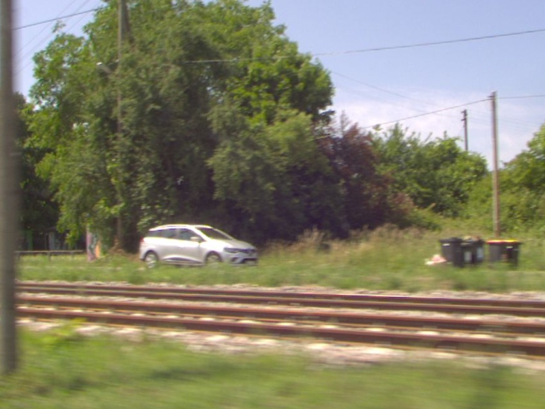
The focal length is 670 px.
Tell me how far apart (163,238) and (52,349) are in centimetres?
1585

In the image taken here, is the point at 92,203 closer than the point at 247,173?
No

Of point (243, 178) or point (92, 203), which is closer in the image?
point (243, 178)

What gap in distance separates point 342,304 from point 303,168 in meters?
19.0

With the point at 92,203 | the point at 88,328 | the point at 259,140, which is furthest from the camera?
the point at 92,203

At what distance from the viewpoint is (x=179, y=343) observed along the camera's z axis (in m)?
6.51

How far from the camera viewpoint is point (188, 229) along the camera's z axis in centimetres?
2211

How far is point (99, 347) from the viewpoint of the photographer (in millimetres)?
6885

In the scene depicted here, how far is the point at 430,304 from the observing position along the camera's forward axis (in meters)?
11.1

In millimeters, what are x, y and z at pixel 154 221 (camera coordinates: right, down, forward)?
(-4478, 637, 25534)

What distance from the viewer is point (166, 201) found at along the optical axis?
2561 cm

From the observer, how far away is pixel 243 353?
6.10m

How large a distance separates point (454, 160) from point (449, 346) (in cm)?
3780

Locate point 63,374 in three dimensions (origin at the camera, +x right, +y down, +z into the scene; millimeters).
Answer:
(-1852, 1453, 5911)

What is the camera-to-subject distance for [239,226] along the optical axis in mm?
25998

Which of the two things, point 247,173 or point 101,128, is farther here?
point 101,128

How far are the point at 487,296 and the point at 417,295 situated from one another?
4.03 ft

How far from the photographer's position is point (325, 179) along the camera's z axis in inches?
1143

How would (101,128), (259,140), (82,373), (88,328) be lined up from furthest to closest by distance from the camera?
(101,128) > (259,140) > (88,328) > (82,373)

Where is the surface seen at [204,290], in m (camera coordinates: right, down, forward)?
(-1.37, 1.67, 13.43)

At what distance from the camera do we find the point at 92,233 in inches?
1269

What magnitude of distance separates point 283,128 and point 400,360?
21.9m

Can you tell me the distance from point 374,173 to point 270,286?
18346 millimetres
